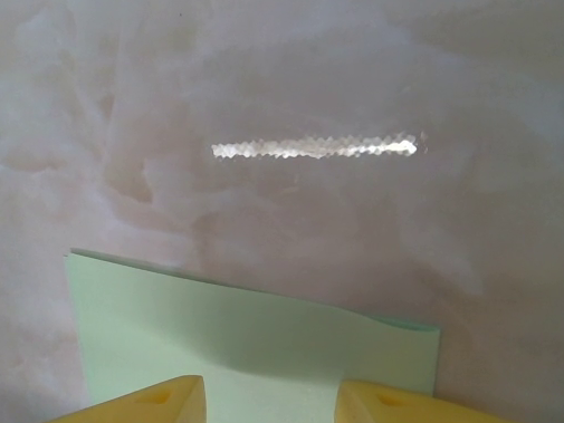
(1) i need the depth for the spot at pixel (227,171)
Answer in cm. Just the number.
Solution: 8.8
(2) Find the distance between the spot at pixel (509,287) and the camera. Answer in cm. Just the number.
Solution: 7.1
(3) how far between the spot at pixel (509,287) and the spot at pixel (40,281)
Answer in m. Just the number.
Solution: 0.118
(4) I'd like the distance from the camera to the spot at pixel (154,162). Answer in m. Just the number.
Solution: 0.096
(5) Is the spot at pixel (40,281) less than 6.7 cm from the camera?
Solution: Nope.
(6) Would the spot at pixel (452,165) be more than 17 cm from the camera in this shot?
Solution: Nope.
